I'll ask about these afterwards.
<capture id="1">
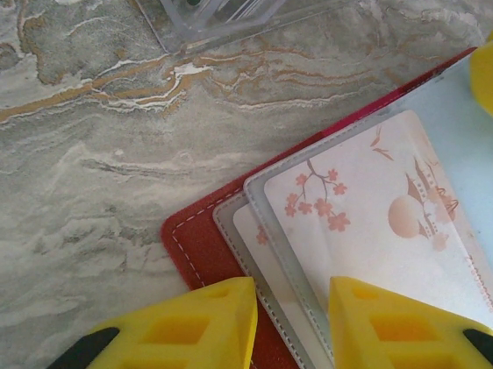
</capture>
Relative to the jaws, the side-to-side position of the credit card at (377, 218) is 2.6cm right.
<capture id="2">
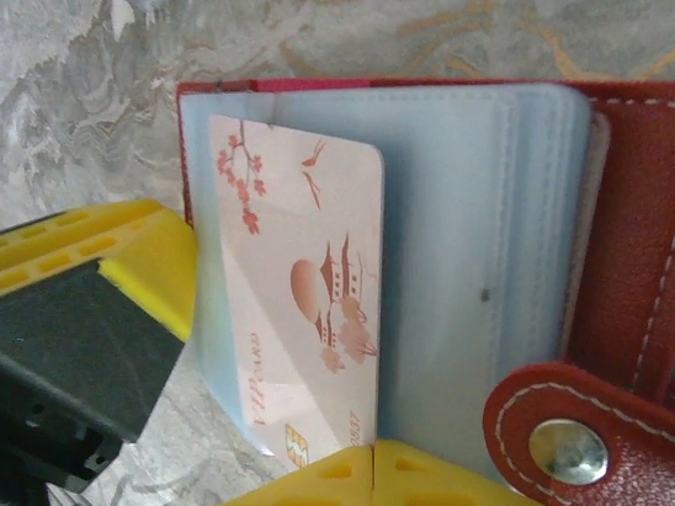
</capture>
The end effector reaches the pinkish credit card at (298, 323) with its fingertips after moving 1.7cm left, 1.8cm up and 2.6cm forward.
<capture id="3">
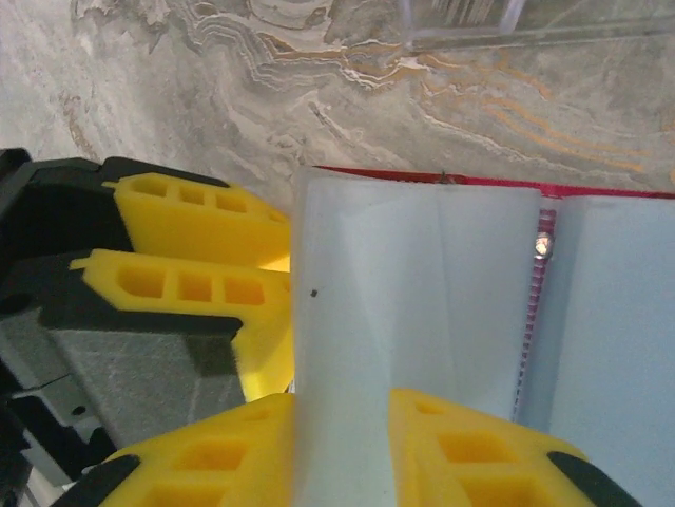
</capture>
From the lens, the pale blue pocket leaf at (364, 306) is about 11.4cm away.
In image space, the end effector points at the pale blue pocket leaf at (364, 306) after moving up.
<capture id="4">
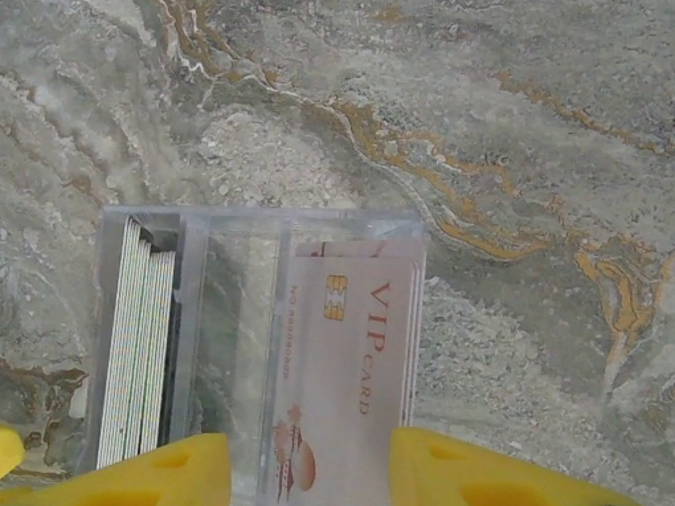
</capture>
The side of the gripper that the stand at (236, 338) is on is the left.
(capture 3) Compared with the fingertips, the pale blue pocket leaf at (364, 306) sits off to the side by 0.6cm right.
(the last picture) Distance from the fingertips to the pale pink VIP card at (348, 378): 2.6cm.
